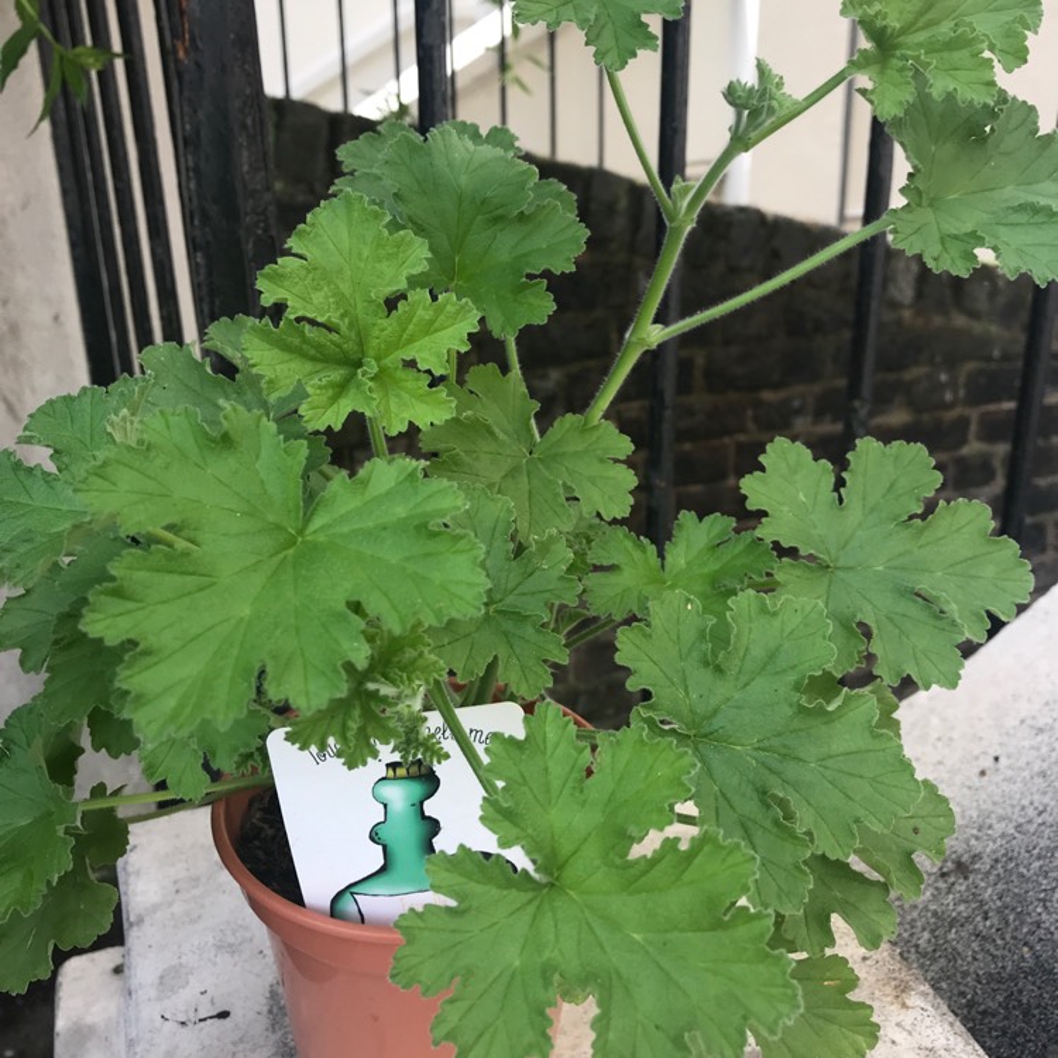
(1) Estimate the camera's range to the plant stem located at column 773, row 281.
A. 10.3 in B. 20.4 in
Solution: B
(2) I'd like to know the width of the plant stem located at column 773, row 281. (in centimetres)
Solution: 0.3 cm
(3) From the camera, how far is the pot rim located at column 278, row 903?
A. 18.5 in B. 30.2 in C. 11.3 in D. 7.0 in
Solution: A
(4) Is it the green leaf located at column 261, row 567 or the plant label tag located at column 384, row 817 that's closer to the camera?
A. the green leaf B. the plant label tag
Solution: A
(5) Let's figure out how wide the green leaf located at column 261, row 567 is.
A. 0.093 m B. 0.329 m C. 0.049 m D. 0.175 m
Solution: A
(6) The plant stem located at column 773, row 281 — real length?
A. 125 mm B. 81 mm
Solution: B
